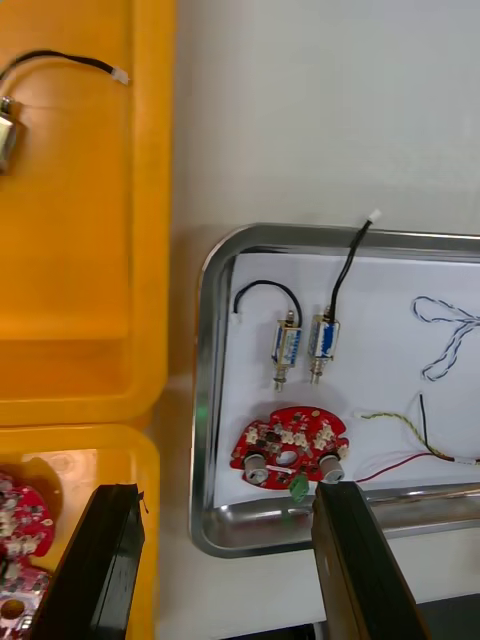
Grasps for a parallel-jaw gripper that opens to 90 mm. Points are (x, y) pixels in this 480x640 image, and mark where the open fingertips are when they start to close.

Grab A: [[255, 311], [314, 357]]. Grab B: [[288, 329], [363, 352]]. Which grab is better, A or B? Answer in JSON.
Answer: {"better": "A", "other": "finger_hits_object"}

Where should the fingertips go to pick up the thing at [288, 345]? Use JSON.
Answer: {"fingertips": [[256, 350], [303, 355]]}

